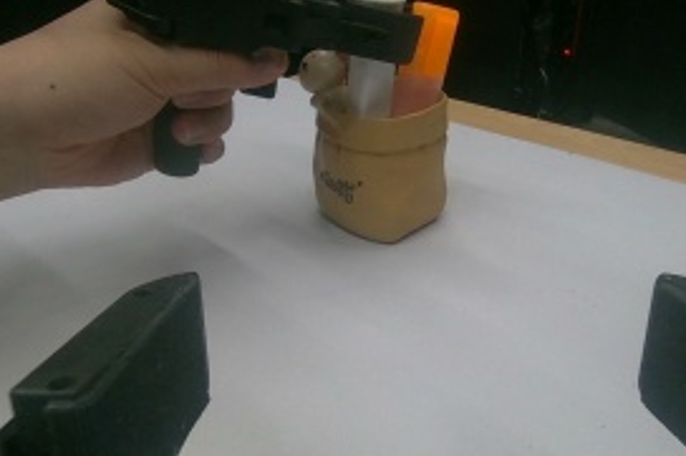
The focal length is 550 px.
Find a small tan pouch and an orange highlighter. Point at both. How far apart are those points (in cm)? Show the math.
Small tan pouch: at (379, 154), depth ≈ 29.4 cm
Orange highlighter: at (419, 76), depth ≈ 29.1 cm
Difference across the image ≈ 4.6 cm
Depth difference = 29.4 - 29.1 = 0.3 cm
Straight-line distance = √(difference across the image² + depth difference²) = √(4.6² + 0.3²) = 4.6 cm
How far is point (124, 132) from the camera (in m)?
0.275
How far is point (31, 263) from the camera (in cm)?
32.6
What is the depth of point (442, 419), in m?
0.221
